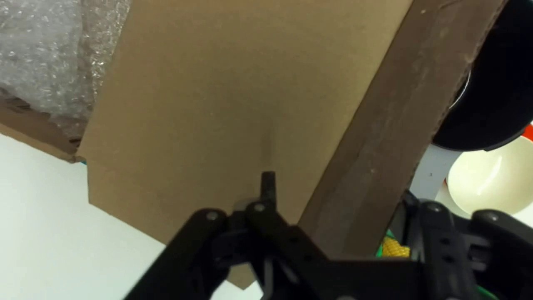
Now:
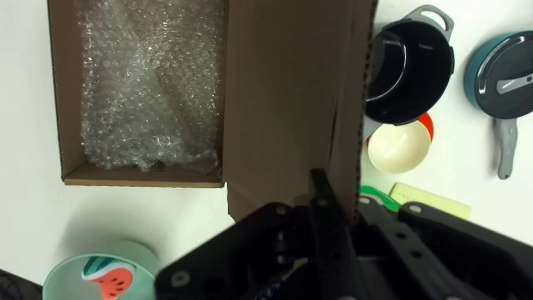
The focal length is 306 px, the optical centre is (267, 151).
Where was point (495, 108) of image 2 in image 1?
out of view
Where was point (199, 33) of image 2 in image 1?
hidden
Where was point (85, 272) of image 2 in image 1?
out of view
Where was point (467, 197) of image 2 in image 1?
out of view
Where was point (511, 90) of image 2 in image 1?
out of view
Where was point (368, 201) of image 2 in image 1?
on the gripper
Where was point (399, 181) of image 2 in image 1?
hidden
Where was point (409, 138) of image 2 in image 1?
[507, 161]
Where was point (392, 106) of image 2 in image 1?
[471, 123]
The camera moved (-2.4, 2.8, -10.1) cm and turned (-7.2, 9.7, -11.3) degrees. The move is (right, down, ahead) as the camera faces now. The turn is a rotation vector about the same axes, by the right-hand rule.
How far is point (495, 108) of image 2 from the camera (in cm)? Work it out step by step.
In image 1: out of view, so can't triangulate
Estimated depth: about 41.4 cm
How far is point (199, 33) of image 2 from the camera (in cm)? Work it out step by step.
In image 1: hidden, so can't triangulate
Estimated depth: about 33.9 cm
